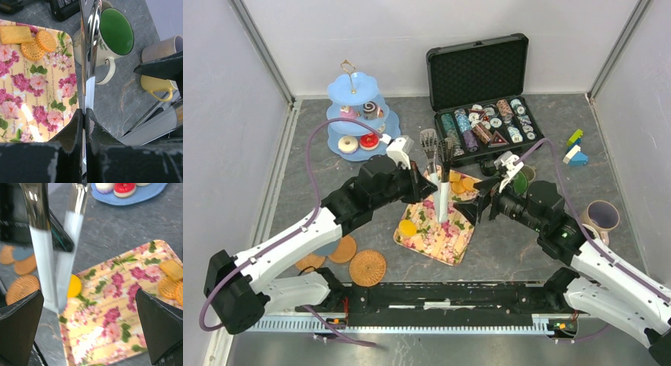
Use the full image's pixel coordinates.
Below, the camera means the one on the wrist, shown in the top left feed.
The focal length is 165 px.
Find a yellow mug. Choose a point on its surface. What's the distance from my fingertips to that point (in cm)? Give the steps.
Where the fingertips would meet: pixel (84, 112), depth ≈ 14.9 cm
Yellow mug: pixel (154, 85), depth ≈ 50.4 cm
Forward = object depth - fingertip depth = 50.4 - 14.9 = 35.5 cm
Right of the fingertips ≈ 21.1 cm
Down from the fingertips ≈ -4.0 cm
Distance = √(forward² + right² + down²) = √(35.5² + 21.1² + (-4.0)²) = 41.5 cm
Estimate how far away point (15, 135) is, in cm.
29.9
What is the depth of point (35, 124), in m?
0.321
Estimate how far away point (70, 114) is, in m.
0.371
